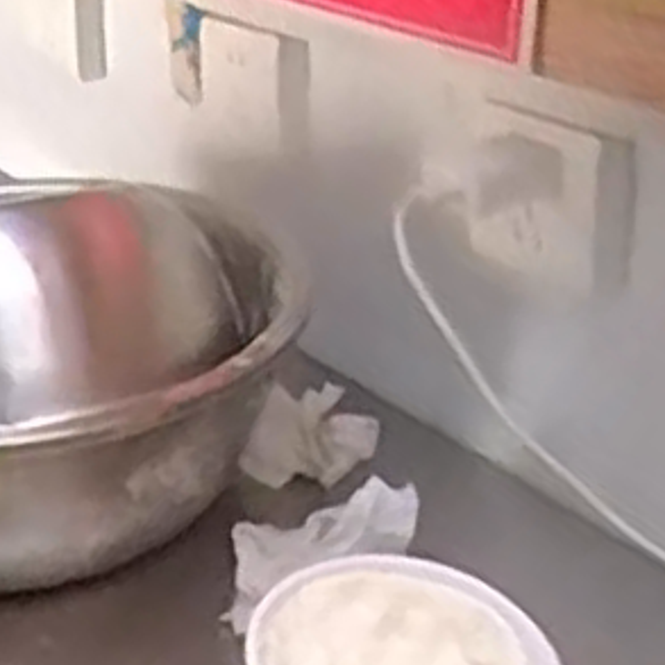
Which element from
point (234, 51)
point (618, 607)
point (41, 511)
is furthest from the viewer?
point (234, 51)

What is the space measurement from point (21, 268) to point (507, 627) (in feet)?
0.957

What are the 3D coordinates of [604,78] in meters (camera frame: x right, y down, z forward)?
(0.115, -0.108, 0.613)

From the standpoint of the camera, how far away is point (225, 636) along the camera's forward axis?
2.209 ft

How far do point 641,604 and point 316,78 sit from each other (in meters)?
0.345

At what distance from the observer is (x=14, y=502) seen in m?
0.670

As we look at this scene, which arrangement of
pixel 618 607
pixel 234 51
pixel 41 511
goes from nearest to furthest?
pixel 41 511
pixel 618 607
pixel 234 51

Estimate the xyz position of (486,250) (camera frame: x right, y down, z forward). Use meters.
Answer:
(0.079, -0.042, 0.744)

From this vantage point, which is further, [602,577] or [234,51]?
[234,51]

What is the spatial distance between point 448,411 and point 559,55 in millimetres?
300

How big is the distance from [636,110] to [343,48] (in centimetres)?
23.1

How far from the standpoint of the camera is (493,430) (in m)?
0.843

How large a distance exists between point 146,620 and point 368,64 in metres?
0.324

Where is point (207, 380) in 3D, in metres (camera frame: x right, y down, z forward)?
(-0.059, 0.022, 0.673)

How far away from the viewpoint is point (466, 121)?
74.8 centimetres

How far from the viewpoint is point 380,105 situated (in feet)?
2.652

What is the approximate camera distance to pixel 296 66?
0.847 m

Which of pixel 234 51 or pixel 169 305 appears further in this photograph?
pixel 234 51

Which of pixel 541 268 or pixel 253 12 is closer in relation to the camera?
pixel 541 268

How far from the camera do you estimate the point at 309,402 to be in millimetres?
796

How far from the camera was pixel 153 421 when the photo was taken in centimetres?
65.5

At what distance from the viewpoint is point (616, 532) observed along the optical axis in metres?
0.779

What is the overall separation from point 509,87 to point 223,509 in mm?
276
